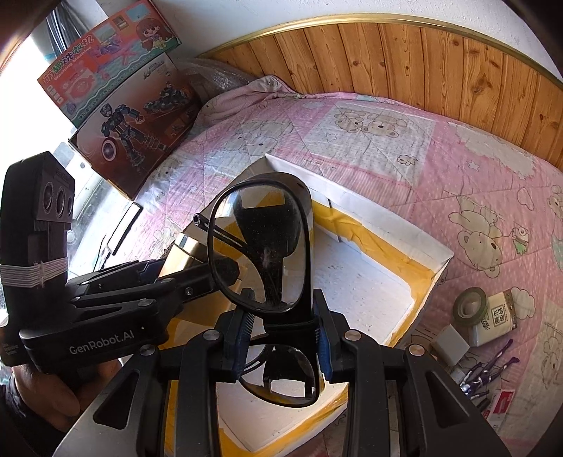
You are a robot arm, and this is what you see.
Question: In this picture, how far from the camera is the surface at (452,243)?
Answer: Along the camera's viewing axis, the surface at (452,243) is 22.5 cm out.

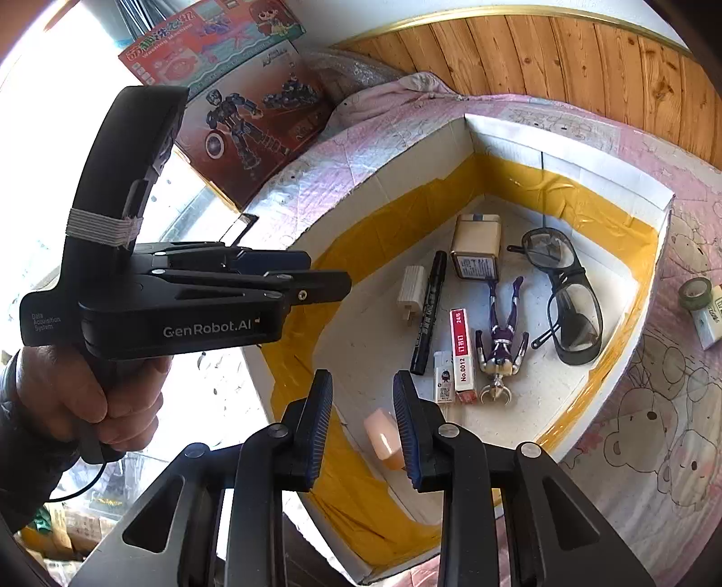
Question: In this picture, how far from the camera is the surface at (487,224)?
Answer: Along the camera's viewing axis, the surface at (487,224) is 23.6 cm out.

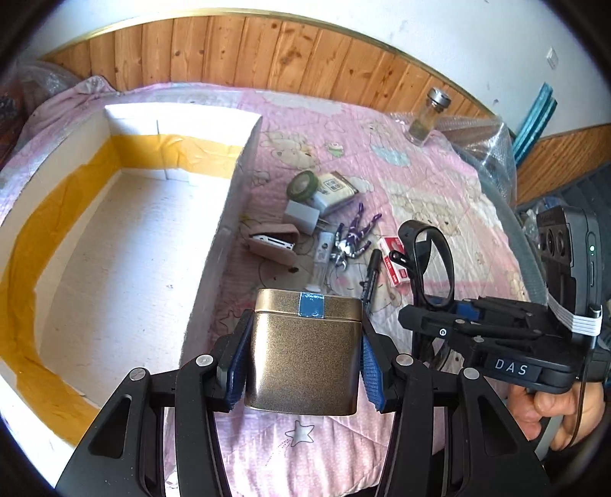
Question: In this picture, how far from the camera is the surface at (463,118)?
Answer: Along the camera's viewing axis, the surface at (463,118) is 60.3 cm out.

